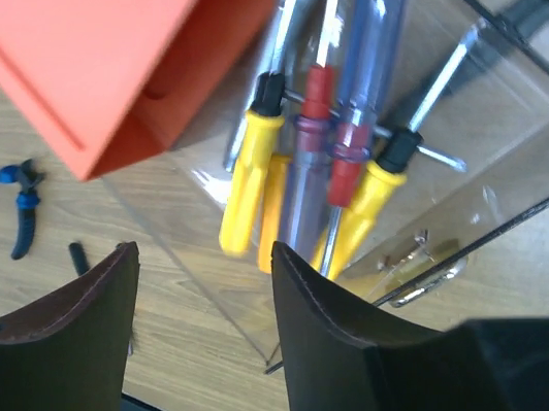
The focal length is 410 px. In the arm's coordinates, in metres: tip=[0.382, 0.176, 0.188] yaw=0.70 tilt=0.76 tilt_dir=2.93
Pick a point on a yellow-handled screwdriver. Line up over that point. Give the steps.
Yellow-handled screwdriver: pixel (385, 175)
Spot straight below the gripper: (279, 201)
Error right in the picture: about 0.050 m
Error up in the picture: about 0.018 m
Picture right, in the arm's axes = (cos(yaw), sin(yaw)) = (cos(0.70), sin(0.70)) = (0.765, 0.644)
Picture up, in the arm's axes = (-sin(yaw), cos(yaw)) = (-0.644, 0.765)
Move = error right * picture right + error up * picture up = 0.050 * (0.765, 0.644) + 0.018 * (-0.644, 0.765) = (0.027, 0.046) m
New position = tip + move = (0.382, 0.176) + (0.027, 0.046) = (0.409, 0.222) m
Distance to move = sqrt(0.027^2 + 0.046^2) = 0.053 m
Already lined up (within 0.02 m)? 0.053 >= 0.02, so no
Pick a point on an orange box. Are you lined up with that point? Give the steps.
Orange box: pixel (107, 42)
Spot straight below the gripper: (279, 201)
Error right in the picture: about -0.060 m
Error up in the picture: about 0.076 m
Picture right, in the arm's axes = (cos(yaw), sin(yaw)) = (cos(0.70), sin(0.70)) = (0.765, 0.644)
Picture up, in the arm's axes = (-sin(yaw), cos(yaw)) = (-0.644, 0.765)
Move = error right * picture right + error up * picture up = -0.060 * (0.765, 0.644) + 0.076 * (-0.644, 0.765) = (-0.095, 0.019) m
New position = tip + move = (0.382, 0.176) + (-0.095, 0.019) = (0.287, 0.195) m
Distance to move = sqrt((-0.095)^2 + 0.019^2) = 0.097 m
Lined up (within 0.02 m)? 0.097 >= 0.02, so no
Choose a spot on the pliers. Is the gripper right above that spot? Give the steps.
Pliers: pixel (23, 173)
Spot straight below the gripper: (279, 201)
Error right in the picture: about -0.333 m
Error up in the picture: about -0.038 m, ignoring height (the point only appears above the landing spot because of the viewpoint)
Picture right, in the arm's axes = (cos(yaw), sin(yaw)) = (cos(0.70), sin(0.70)) = (0.765, 0.644)
Picture up, in the arm's axes = (-sin(yaw), cos(yaw)) = (-0.644, 0.765)
Move = error right * picture right + error up * picture up = -0.333 * (0.765, 0.644) + (-0.038) * (-0.644, 0.765) = (-0.230, -0.244) m
New position = tip + move = (0.382, 0.176) + (-0.230, -0.244) = (0.152, -0.068) m
Distance to move = sqrt((-0.230)^2 + (-0.244)^2) = 0.335 m
Lined up (within 0.02 m)? 0.335 >= 0.02, so no
